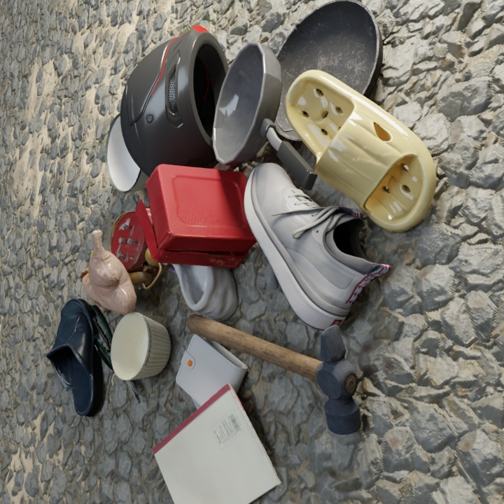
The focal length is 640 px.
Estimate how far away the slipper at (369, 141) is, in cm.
79.0
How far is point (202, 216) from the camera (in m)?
0.90
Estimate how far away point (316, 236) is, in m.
0.78
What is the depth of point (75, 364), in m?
1.25
